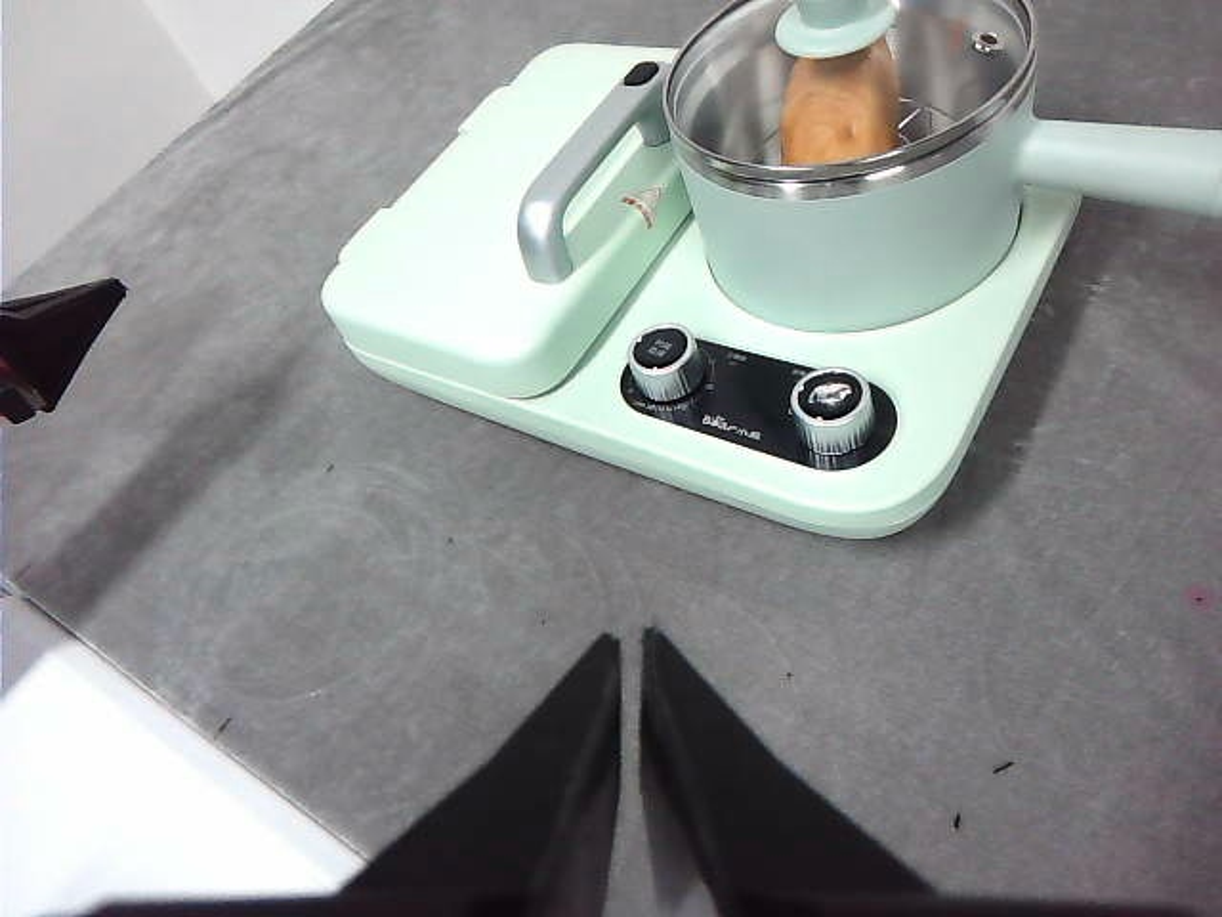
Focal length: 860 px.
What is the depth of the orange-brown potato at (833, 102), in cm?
37.1
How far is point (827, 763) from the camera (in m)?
0.345
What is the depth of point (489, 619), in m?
0.430
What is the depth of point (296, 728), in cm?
42.3
